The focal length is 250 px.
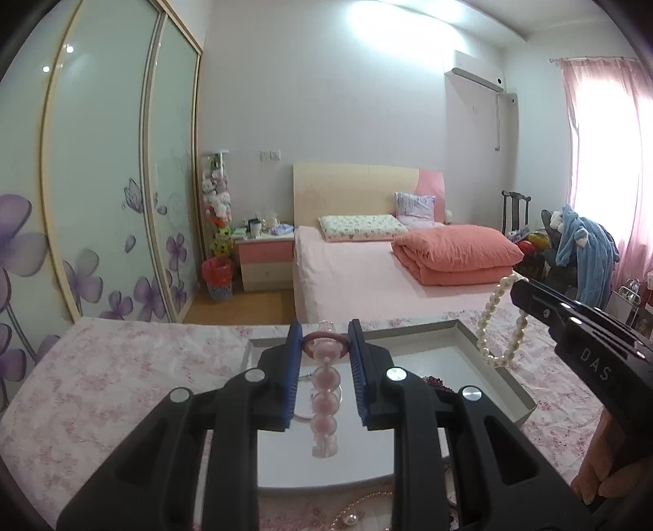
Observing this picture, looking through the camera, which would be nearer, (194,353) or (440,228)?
(194,353)

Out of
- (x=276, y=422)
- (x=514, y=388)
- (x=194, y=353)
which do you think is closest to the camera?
(x=276, y=422)

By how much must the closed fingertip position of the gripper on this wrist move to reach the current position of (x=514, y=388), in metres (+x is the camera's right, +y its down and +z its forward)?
(0.236, 0.117, 0.088)

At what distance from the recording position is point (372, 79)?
1.832 m

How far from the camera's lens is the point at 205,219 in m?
1.968

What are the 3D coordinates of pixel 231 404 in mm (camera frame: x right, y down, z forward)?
(-27, 40, 61)

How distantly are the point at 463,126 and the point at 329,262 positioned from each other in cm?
215.9

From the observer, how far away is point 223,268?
71.50 inches

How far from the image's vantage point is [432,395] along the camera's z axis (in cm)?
6.8

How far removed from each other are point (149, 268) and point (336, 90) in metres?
2.052

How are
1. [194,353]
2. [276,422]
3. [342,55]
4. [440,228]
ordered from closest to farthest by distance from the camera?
[276,422], [194,353], [440,228], [342,55]

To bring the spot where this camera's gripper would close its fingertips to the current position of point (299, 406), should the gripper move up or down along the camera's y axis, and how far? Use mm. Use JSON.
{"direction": "down", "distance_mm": 125}

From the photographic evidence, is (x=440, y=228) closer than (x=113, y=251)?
No

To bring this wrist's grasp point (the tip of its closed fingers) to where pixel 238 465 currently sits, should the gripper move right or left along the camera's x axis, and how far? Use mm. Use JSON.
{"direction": "left", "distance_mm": 19}

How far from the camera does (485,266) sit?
115.1 centimetres

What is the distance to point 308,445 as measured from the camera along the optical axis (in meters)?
0.206

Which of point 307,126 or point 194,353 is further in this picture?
point 307,126

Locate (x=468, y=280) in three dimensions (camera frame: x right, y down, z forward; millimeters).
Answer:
(758, 76, 1180)

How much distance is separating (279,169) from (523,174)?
2740 millimetres

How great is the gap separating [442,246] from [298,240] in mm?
1068

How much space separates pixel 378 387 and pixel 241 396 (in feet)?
0.142

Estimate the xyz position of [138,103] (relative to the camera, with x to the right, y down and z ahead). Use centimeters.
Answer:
(-105.3, -91.6, 88.5)

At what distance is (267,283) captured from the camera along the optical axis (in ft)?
6.608

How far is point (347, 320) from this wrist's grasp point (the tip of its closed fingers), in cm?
85.1

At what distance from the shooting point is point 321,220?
204.6cm

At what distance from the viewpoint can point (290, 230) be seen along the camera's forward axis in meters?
2.036

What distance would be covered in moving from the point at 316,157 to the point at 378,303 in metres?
1.517
